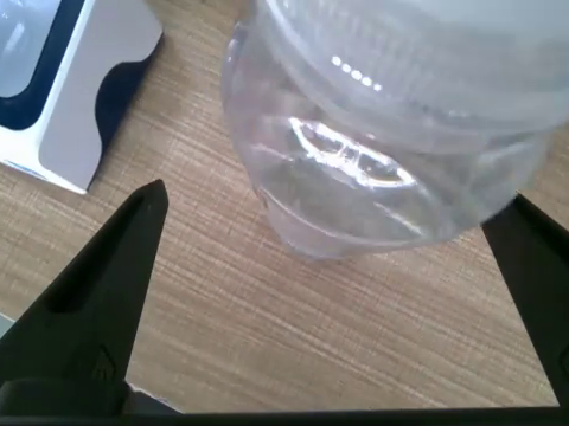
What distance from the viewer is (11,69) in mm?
169

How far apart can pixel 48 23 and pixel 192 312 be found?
15.4 centimetres

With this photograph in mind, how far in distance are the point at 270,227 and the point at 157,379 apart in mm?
101

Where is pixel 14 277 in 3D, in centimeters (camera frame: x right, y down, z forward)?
(-15.0, 3.6, 21.5)

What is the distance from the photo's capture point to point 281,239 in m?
0.214

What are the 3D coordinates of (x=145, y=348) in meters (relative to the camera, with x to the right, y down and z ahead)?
(-0.075, 0.073, 0.208)

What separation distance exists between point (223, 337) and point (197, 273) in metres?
0.037

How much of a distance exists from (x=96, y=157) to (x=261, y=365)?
13.9 centimetres

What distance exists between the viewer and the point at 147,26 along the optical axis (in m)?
0.202

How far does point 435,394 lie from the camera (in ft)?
0.663

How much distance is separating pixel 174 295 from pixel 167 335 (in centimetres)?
2.2

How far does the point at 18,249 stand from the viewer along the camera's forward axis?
8.53 inches

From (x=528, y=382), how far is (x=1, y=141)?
278 millimetres

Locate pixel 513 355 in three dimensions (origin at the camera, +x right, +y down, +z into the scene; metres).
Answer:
(0.122, 0.076, 0.204)

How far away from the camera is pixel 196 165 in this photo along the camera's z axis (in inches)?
8.69

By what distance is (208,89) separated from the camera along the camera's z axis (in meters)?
0.227

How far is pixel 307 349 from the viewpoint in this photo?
0.677 ft

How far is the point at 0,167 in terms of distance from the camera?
0.223 metres
